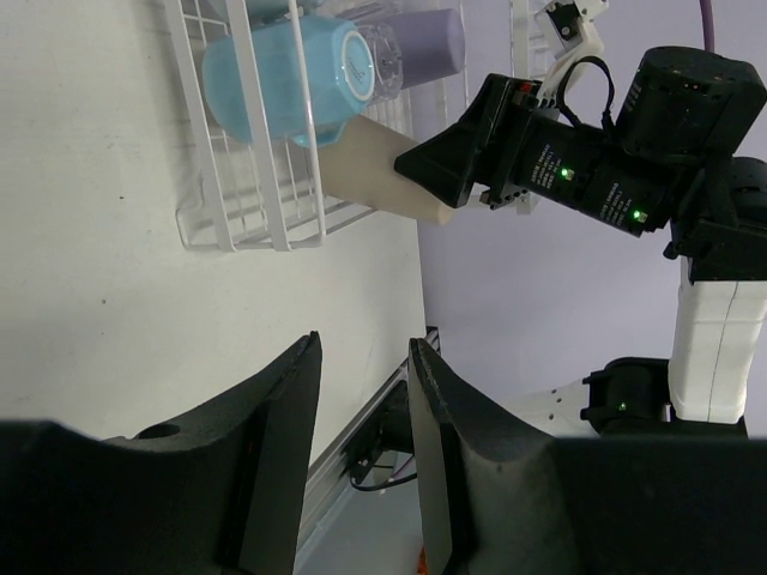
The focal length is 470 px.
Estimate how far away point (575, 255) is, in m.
0.804
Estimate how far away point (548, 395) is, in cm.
55.9
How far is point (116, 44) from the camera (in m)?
0.330
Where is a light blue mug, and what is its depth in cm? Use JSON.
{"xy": [339, 60], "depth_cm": 31.6}
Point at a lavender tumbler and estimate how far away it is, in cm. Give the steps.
Pixel: (429, 36)
Opposite edges: (401, 51), (462, 33)
Size in pixels = sqrt((462 - 401)**2 + (51 - 33)**2) = 64 px
Real size ~ 6.7 cm
Distance from the camera = focal length * real size / size in pixels = 470 * 6.7 / 64 = 49.2 cm
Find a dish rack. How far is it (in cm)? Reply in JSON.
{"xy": [254, 215], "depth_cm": 46.7}
